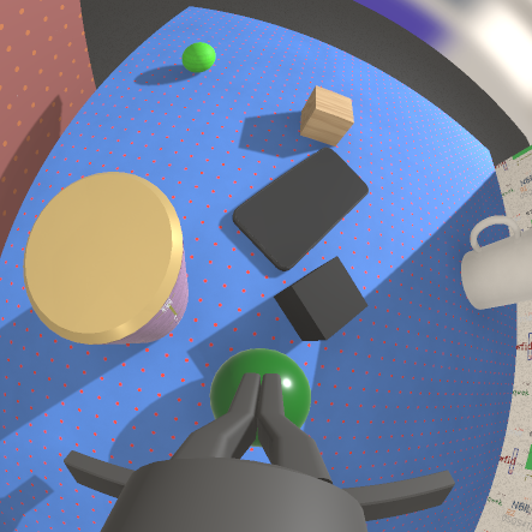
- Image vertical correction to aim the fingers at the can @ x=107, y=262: up
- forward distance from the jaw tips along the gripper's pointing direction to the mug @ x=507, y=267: 14.9 cm
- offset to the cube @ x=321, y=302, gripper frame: right 3.3 cm / up 1.2 cm / forward 8.5 cm
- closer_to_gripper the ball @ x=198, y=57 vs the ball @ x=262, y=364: the ball @ x=262, y=364
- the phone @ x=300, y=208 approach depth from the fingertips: 15.3 cm
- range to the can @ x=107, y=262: 8.7 cm
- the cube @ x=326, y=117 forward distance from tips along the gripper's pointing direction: 17.6 cm
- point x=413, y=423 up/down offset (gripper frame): down 13.3 cm
